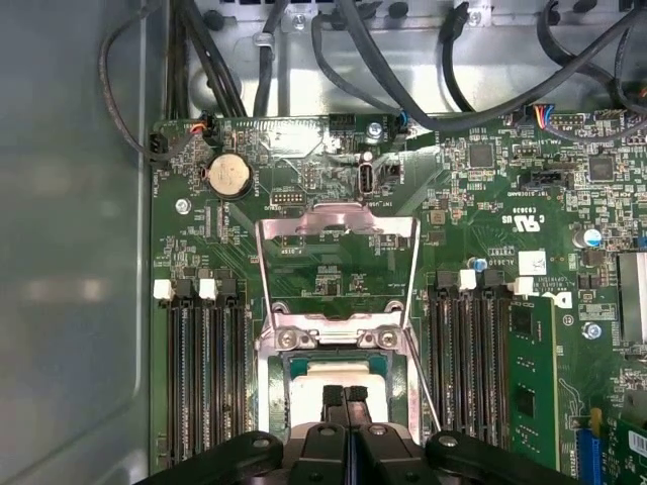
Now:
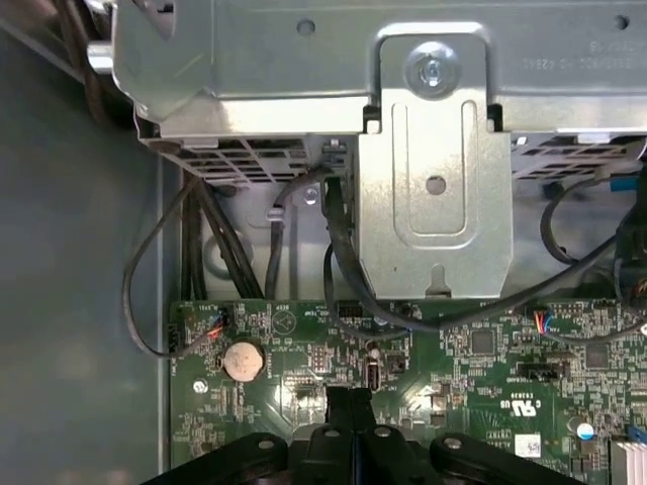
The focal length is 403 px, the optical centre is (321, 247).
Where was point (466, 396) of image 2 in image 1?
[466, 211]
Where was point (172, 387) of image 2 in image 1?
[153, 209]
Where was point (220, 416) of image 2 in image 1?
[204, 238]
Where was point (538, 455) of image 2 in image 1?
[544, 272]
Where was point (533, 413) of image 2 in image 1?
[536, 229]
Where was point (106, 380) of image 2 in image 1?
[78, 132]
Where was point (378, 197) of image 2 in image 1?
out of view
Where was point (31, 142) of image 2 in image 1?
out of view
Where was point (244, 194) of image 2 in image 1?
[231, 27]
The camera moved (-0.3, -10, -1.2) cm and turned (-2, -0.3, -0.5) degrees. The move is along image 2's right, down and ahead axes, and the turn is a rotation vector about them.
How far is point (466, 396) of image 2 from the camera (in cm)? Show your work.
In image 1: (466, 211)
Lens distortion: small
With the camera's turn undone = (466, 211) rotated by (2, 0.3, 0.5) degrees = (469, 198)
Shift in y = 198 − 396 = -198 px
Pixels from centre = 198 − 247 = -49 px
Depth = (focal length × move down − pixels from centre × move ahead) / shift = (403 × (-10) − (-49) × (-1.2)) / (-198) = (-4030 − 58.8) / (-198) = -4088.8 / (-198) = 20.7 cm
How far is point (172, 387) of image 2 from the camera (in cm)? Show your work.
In image 1: (153, 209)
Lens distortion: small
With the camera's turn undone = (153, 209) rotated by (2, 0.3, 0.5) degrees = (155, 193)
Shift in y = 193 − 387 = -194 px
Pixels from centre = 193 − 247 = -54 px
Depth = (focal length × move down − pixels from centre × move ahead) / shift = (403 × (-10) − (-54) × (-1.2)) / (-194) = (-4030 − 64.8) / (-194) = -4094.8 / (-194) = 21.1 cm
